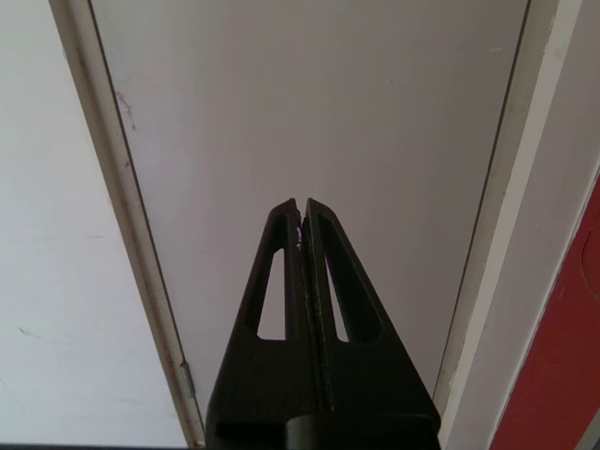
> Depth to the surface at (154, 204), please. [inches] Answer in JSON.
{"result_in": 25.9}
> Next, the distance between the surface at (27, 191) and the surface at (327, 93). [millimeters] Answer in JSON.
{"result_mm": 458}
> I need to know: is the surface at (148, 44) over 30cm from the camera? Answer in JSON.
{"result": true}
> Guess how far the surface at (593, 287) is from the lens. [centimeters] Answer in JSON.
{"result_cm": 62.4}
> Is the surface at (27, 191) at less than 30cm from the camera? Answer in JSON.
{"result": false}
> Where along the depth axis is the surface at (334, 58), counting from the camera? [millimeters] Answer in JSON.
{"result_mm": 552}
